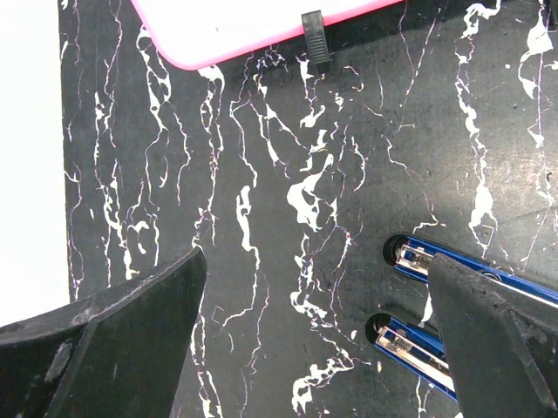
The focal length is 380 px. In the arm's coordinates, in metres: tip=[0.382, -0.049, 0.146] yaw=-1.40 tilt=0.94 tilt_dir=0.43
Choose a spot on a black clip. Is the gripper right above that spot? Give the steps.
Black clip: pixel (315, 39)
Spot straight below the gripper: (374, 240)
Gap right in the image ≈ -0.029 m
Gap up in the image ≈ 0.128 m
Image right, in the arm's axes = (cos(yaw), sin(yaw)) = (cos(-1.40), sin(-1.40)) = (0.170, -0.985)
Image up, in the arm's axes = (-sin(yaw), cos(yaw)) = (0.985, 0.170)
Move = gap right * image right + gap up * image up = -0.029 * (0.170, -0.985) + 0.128 * (0.985, 0.170) = (0.121, 0.050) m
Goal = tip + move = (0.382, -0.049) + (0.121, 0.050) = (0.503, 0.001) m
Length of the move = sqrt(0.121^2 + 0.050^2) = 0.131 m
Lined up (within 0.02 m)? 0.131 >= 0.02, so no
